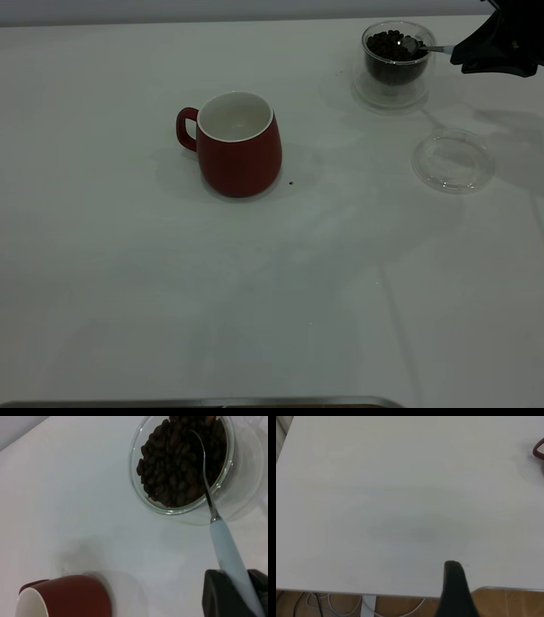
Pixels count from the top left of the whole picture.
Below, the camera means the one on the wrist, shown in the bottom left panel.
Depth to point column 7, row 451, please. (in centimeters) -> It's 55.5 cm away.
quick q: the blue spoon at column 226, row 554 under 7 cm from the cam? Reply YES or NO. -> NO.
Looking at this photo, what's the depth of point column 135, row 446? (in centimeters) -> Looks like 21.5 cm.
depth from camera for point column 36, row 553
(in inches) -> Roughly 17.7 in.
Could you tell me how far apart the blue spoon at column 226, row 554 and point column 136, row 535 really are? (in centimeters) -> About 18.6 cm, straight-line.
